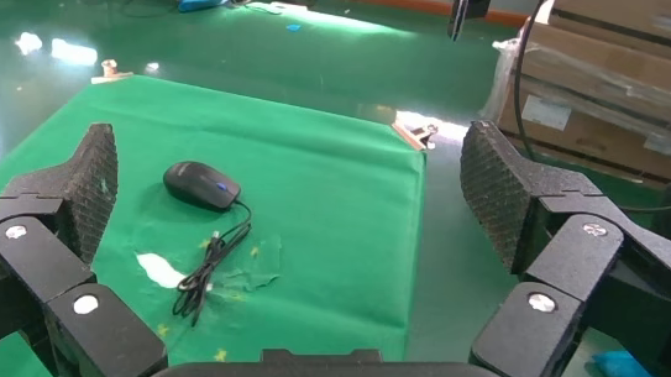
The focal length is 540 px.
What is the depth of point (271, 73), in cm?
269.8
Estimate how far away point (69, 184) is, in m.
0.12
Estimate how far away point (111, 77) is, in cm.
100.0
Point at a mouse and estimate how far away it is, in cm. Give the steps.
Position in the image: (202, 184)
Endpoints: (166, 172), (237, 198)
Size in the image = sqrt((237 - 166)**2 + (198 - 172)**2) = 76 px
Actual size ~ 10.4 cm
Distance from the camera = focal length * actual size / size in the image = 540 * 10.4 / 76 = 73.9 cm
